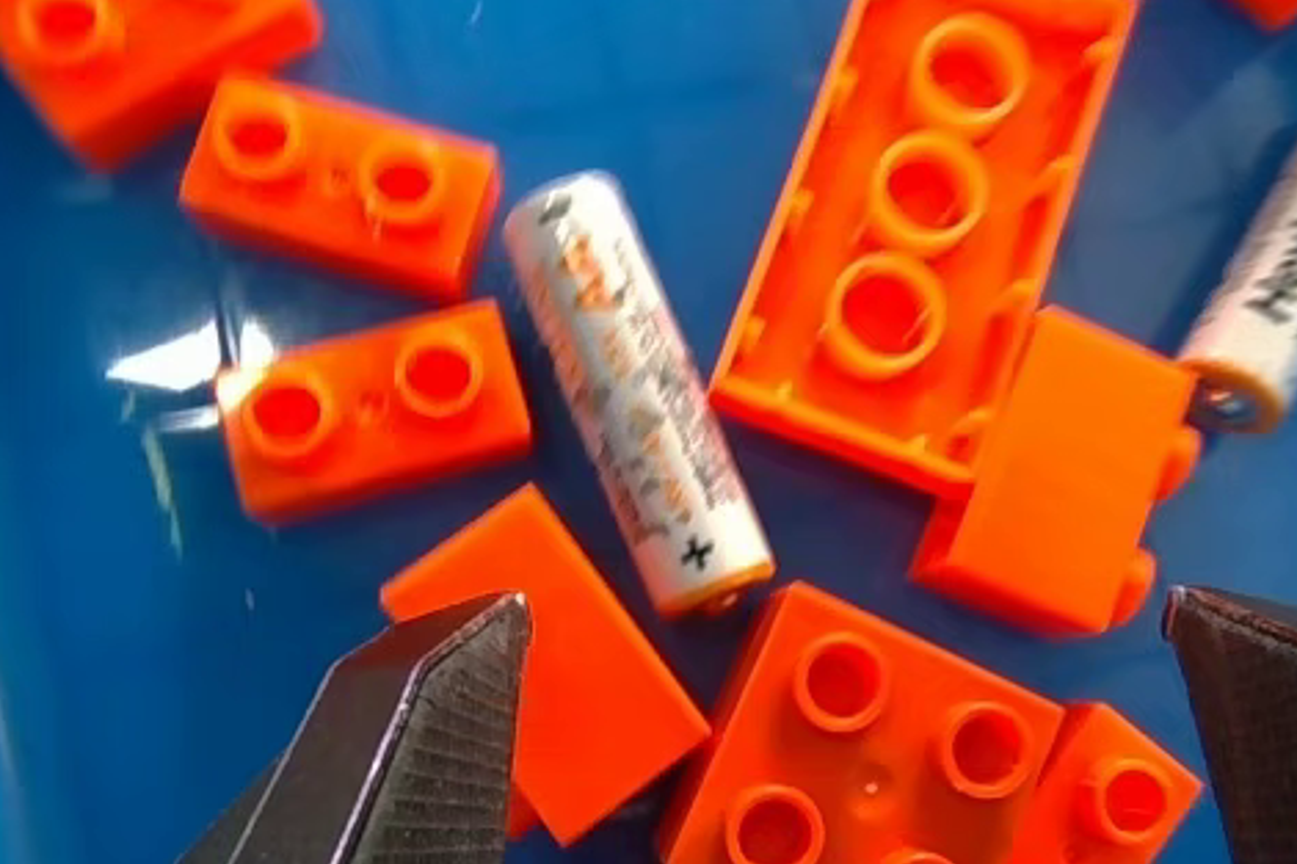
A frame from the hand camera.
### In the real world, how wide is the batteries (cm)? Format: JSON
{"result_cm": 1.5}

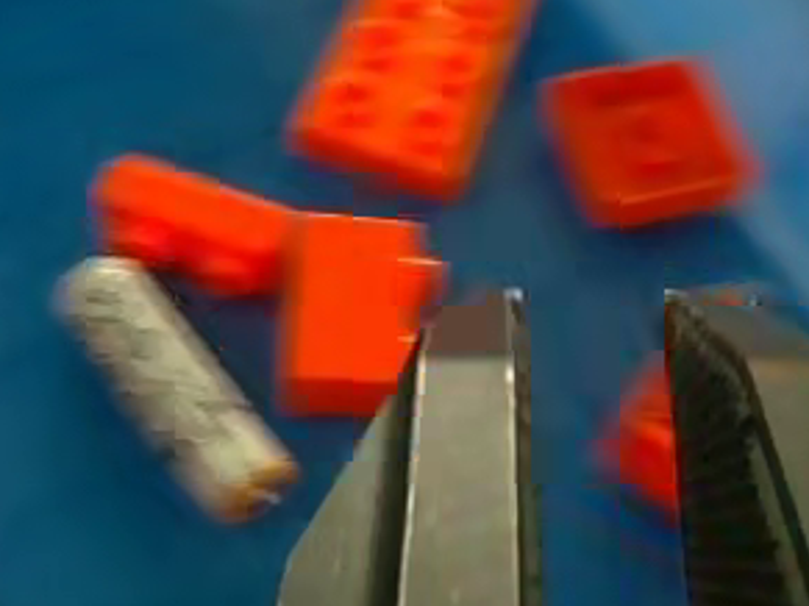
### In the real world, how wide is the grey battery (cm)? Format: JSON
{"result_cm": 1.7}

